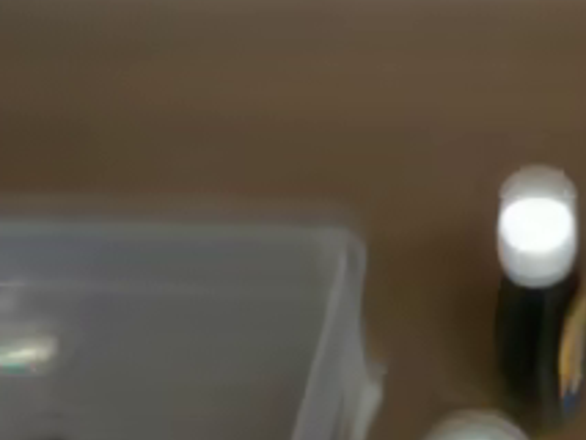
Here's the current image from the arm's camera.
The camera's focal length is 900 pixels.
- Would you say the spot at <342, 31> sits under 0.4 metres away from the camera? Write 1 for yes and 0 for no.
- 0
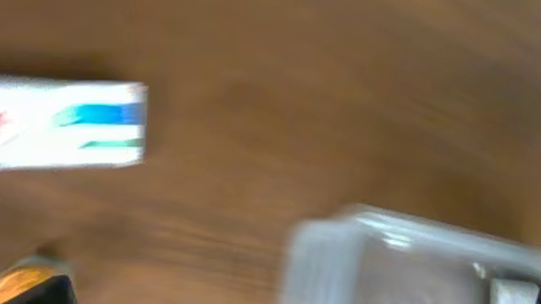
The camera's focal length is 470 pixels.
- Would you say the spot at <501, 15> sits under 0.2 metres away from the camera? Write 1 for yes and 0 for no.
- 0
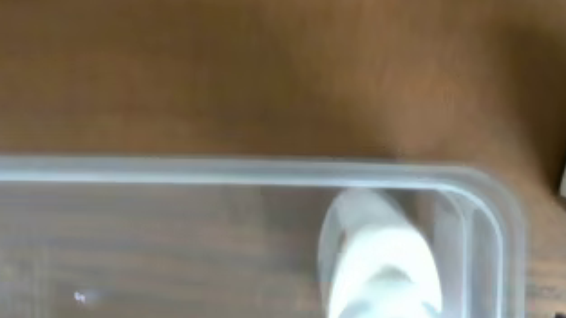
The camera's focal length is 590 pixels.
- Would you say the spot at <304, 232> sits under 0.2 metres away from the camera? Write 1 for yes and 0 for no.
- 0
